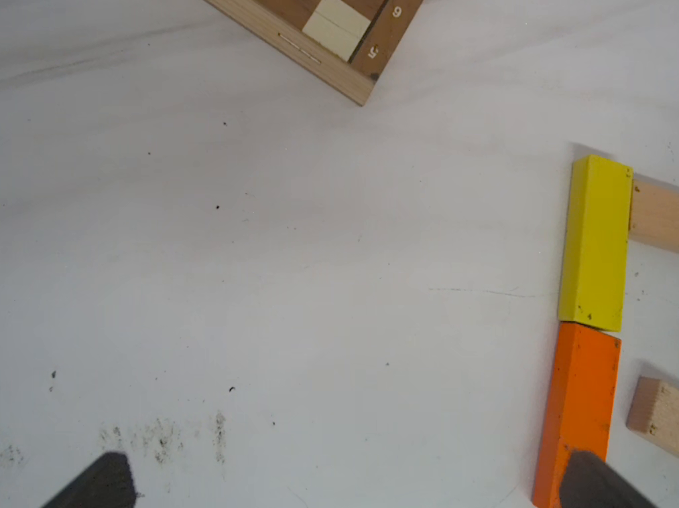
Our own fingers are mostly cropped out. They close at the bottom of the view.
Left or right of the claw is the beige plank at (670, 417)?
Right, judging by the image.
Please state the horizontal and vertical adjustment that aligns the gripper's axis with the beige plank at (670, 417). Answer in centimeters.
It's 17.1 centimeters right and 10.6 centimeters down.
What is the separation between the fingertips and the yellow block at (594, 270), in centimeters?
It measures 20.0 centimeters.
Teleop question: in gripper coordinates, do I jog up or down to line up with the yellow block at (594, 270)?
The gripper should go down.
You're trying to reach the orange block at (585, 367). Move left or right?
Pretty sure it's right.
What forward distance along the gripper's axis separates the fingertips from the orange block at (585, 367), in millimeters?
115 millimeters in the pointing direction.
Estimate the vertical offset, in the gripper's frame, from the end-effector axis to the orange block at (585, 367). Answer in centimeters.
Move the gripper 7.9 centimeters down.
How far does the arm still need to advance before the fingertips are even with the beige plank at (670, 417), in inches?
Looks like 4.3 inches.
